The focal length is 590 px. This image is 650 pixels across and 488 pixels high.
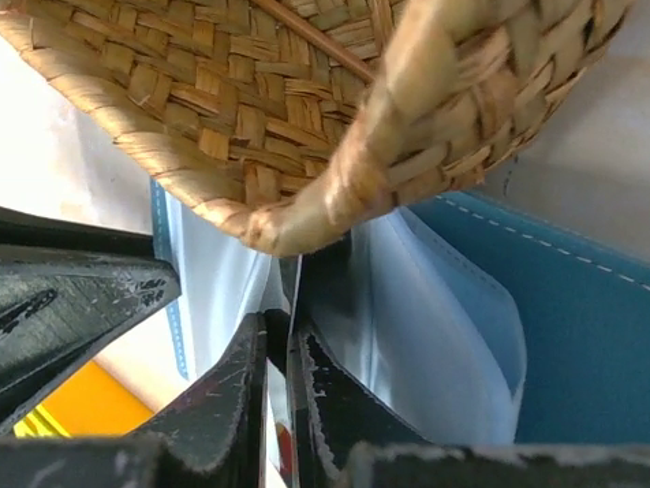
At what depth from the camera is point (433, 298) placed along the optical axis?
121 mm

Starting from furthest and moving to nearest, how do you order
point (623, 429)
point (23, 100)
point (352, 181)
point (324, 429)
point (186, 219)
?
1. point (23, 100)
2. point (186, 219)
3. point (623, 429)
4. point (324, 429)
5. point (352, 181)

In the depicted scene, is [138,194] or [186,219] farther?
[138,194]

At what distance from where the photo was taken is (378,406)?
0.087m

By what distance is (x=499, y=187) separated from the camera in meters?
0.113

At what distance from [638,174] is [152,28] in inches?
3.45

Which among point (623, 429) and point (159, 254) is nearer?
point (623, 429)

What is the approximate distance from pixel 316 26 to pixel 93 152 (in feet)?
0.366

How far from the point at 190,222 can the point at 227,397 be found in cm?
8.8

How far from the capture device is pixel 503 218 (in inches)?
4.52

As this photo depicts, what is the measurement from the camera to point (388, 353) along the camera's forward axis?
0.132 metres

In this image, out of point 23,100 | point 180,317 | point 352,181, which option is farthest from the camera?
point 23,100

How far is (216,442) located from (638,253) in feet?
0.252

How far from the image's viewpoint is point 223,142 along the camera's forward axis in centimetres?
8.2

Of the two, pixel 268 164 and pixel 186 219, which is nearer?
pixel 268 164

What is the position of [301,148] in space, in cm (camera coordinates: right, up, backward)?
(-0.4, 1.5, -9.3)

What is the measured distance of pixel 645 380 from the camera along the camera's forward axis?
0.109m

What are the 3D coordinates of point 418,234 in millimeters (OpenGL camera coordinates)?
(19, 2, -122)

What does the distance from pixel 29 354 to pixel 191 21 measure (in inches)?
4.28

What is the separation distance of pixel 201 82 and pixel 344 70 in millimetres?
35

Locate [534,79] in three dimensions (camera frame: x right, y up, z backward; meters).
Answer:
(0.022, 0.017, -0.064)

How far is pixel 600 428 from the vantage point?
0.389 ft

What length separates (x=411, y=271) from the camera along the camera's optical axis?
4.82 inches
